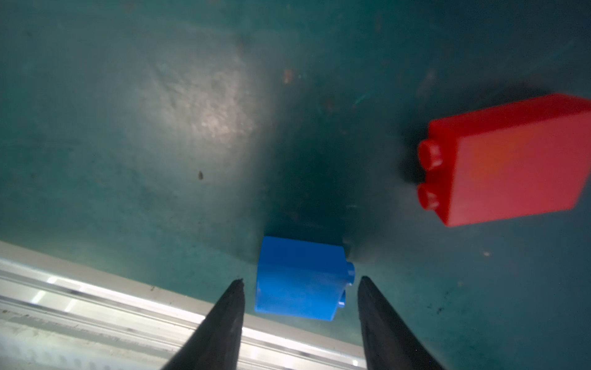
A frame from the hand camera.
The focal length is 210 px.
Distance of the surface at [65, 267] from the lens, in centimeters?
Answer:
11 cm
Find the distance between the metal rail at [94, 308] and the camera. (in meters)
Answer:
0.13 m
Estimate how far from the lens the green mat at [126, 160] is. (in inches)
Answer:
3 in
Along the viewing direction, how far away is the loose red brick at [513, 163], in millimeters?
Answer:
66 mm
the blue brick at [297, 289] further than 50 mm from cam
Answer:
Yep
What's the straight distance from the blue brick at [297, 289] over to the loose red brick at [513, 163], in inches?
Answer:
3 in
